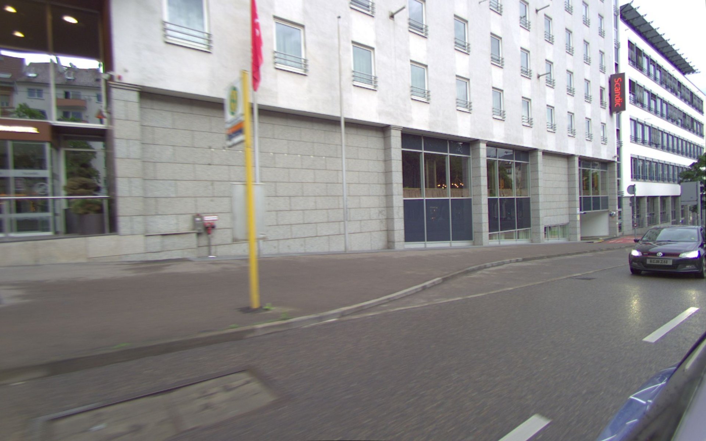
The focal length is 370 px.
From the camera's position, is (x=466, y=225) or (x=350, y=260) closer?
(x=350, y=260)

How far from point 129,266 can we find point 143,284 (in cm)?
179

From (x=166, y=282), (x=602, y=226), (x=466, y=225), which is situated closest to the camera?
(x=166, y=282)

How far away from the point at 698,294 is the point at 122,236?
1301cm

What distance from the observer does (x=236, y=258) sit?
9730 mm

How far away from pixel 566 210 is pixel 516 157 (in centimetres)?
760

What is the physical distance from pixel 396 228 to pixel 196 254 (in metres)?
7.74

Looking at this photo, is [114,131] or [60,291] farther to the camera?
[114,131]

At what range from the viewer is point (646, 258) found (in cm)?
1048

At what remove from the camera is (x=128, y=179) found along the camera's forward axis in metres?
9.21

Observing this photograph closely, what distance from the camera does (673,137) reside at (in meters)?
42.5

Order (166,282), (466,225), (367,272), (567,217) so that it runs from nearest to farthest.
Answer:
1. (166,282)
2. (367,272)
3. (466,225)
4. (567,217)

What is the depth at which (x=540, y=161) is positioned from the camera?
2267 cm

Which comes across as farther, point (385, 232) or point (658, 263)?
point (385, 232)

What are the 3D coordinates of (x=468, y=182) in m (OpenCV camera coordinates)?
(6.38, -1.70, 19.35)

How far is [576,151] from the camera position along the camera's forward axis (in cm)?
2579

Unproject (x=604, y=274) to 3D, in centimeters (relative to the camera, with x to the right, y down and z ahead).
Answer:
(729, 159, 1039)

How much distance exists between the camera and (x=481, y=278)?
938 cm

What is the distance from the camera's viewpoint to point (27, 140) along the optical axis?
9882 millimetres

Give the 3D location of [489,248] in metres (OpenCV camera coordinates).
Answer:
(6.18, 1.35, 15.93)

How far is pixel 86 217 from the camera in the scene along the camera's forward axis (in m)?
9.16

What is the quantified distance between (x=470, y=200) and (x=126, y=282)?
53.9ft

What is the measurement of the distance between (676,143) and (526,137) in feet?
122
